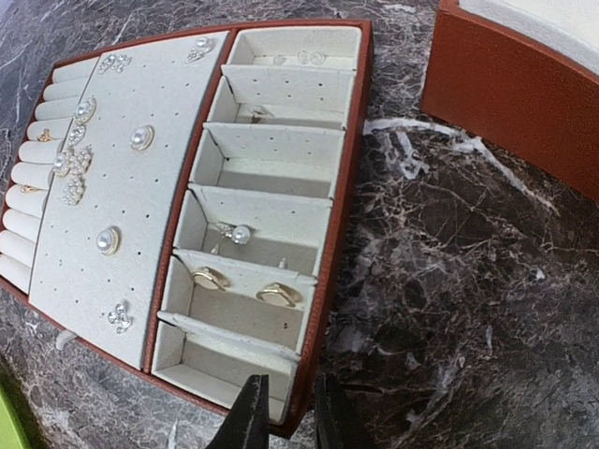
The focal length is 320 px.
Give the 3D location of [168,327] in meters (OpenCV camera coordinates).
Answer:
(-0.045, 0.038, 0.109)

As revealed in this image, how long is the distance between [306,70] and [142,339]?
116mm

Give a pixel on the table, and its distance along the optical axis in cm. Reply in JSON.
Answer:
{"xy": [468, 281], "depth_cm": 10.4}

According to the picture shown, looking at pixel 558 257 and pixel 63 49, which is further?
pixel 63 49

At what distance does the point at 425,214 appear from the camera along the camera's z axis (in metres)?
0.112

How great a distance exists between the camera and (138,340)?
10.5 centimetres

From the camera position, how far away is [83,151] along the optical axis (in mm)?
131

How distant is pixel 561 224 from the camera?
0.096 metres

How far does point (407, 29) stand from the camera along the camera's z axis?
127mm

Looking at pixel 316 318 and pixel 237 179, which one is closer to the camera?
pixel 316 318

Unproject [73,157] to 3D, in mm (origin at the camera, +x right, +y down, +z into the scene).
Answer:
(-108, -34, 132)

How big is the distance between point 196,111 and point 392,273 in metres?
0.097

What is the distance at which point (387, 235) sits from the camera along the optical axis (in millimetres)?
115

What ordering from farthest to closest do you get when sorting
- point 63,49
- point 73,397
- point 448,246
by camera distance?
point 63,49, point 73,397, point 448,246

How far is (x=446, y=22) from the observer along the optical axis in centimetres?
6.8

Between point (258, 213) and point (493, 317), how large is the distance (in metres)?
0.095

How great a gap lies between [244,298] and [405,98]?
10.3 centimetres

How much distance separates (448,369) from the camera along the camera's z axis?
10.0 cm
